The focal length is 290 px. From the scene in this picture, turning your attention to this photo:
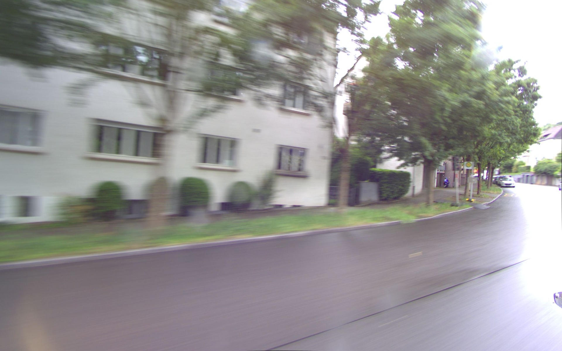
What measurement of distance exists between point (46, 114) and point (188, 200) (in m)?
5.27

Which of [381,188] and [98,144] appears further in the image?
[381,188]

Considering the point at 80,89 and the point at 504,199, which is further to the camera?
the point at 504,199

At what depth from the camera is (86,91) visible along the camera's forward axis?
9995 mm

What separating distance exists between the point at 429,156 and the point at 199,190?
11503mm

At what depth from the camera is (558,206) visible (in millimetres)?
15897

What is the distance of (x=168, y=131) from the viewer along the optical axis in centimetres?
727

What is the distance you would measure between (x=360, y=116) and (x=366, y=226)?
5.14 m

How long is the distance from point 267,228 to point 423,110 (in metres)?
8.47

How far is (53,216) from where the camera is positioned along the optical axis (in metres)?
9.57

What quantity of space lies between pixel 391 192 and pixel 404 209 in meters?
5.44

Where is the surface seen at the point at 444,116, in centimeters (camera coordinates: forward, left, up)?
(1213, -678, 246)

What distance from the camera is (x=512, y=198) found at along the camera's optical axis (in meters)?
21.1

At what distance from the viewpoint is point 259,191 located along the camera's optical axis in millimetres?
12969

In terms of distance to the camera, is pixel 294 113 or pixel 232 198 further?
pixel 294 113

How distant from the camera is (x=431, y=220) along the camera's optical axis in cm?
1084

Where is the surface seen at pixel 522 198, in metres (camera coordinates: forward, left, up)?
(20.58, -17.07, -1.45)

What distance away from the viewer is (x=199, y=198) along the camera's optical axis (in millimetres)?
10937

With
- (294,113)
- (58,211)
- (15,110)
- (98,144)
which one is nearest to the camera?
(58,211)

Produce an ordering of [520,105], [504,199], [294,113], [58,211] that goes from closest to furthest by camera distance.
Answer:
[58,211] → [294,113] → [520,105] → [504,199]

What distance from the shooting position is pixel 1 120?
9022 millimetres

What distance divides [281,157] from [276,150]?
50 cm

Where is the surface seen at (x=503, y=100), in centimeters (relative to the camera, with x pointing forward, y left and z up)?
(1224, -936, 316)
